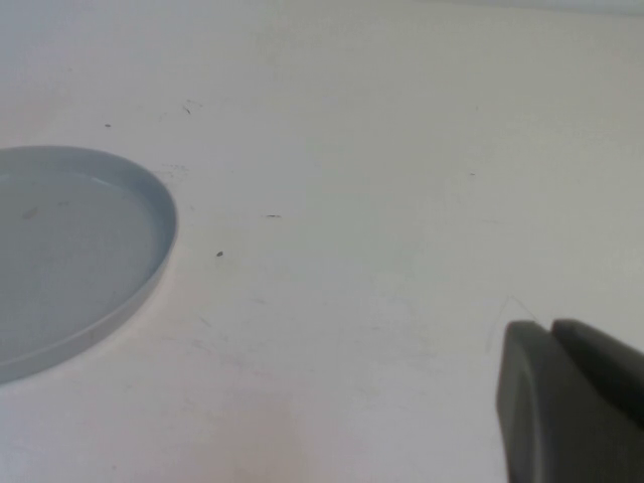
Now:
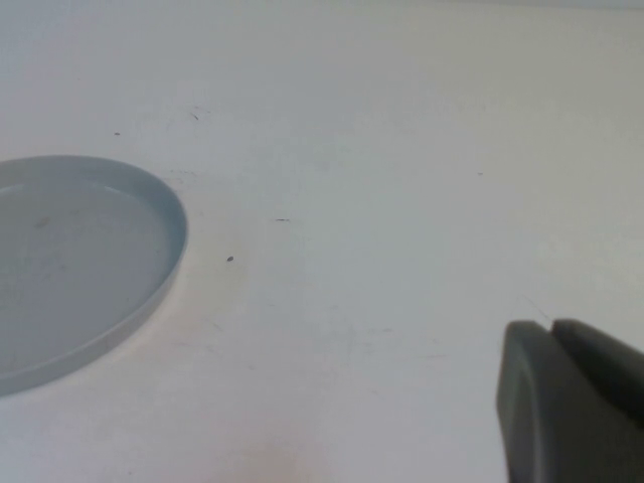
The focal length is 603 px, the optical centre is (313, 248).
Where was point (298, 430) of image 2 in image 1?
[285, 427]
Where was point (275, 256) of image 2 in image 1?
[265, 252]
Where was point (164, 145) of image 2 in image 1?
[155, 138]
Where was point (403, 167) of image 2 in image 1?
[395, 166]
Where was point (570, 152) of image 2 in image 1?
[561, 155]
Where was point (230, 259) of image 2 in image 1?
[220, 254]
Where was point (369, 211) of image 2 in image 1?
[361, 209]
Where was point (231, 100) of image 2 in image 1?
[224, 94]
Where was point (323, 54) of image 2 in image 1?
[317, 51]
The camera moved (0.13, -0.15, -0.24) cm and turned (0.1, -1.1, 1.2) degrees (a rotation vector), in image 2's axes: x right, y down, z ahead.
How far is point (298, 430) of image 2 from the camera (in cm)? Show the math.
Same point in image 1: (285, 427)
Lens distortion: small
Without the rotation = (285, 427) rotated by (-0.1, 1.1, -1.2) degrees = (300, 428)
Shift in x = 300 − 298 = 2 px, too small to triangulate
Depth ≈ 25.4 cm
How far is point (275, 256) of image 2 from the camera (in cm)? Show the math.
Same point in image 1: (265, 252)
Lens distortion: small
Without the rotation = (265, 252) rotated by (-0.1, 1.1, -1.2) degrees = (277, 254)
Shift in x = 277 − 275 = 2 px, too small to triangulate
Depth ≈ 33.7 cm
